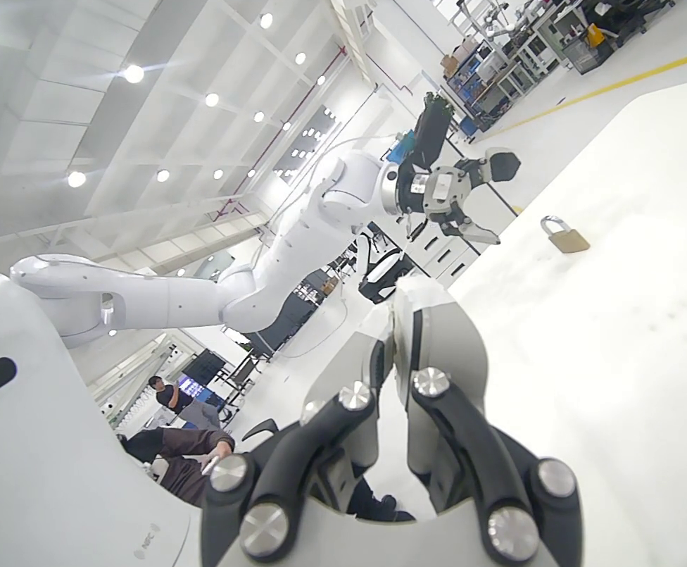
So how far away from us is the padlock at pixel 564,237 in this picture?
413 millimetres
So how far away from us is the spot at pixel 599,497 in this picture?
200 millimetres
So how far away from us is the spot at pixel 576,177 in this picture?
560 millimetres
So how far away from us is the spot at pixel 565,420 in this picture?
265 millimetres
